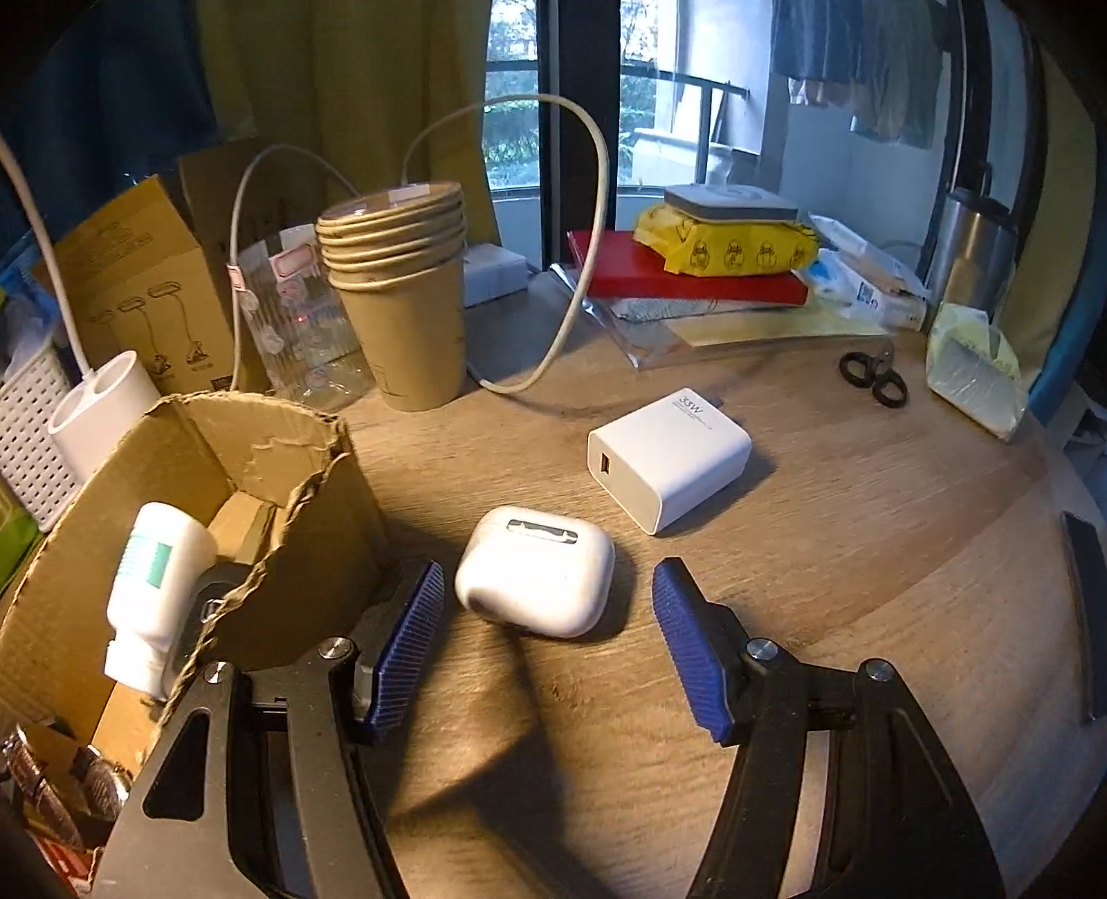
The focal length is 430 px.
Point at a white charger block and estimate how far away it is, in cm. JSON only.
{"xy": [668, 459], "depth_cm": 16.1}
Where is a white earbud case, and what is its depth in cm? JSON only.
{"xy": [536, 570], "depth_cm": 13.7}
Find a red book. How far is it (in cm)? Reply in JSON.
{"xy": [663, 274], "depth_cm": 26.7}
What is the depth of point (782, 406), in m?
0.222
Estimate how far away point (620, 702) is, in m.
0.122
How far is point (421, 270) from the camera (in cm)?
17.0
